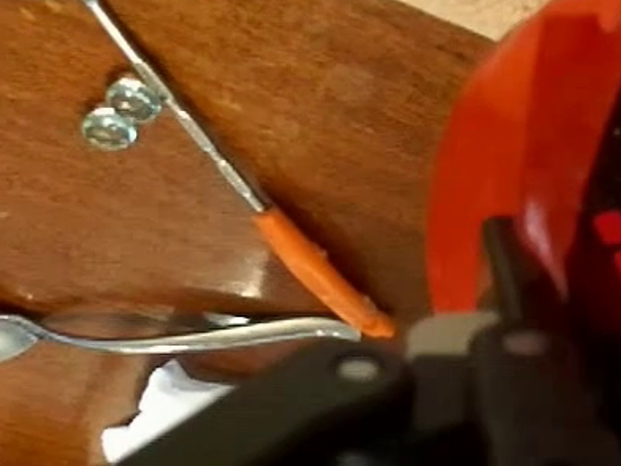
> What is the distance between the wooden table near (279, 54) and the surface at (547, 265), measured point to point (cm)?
About 24.2 cm.
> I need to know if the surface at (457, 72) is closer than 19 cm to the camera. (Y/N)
N
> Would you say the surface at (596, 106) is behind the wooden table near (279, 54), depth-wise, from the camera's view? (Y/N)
N
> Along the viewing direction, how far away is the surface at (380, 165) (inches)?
The surface at (380, 165) sits about 16.7 in away.
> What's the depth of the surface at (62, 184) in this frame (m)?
Somewhere near 0.453 m.
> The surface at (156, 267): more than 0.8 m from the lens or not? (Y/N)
N
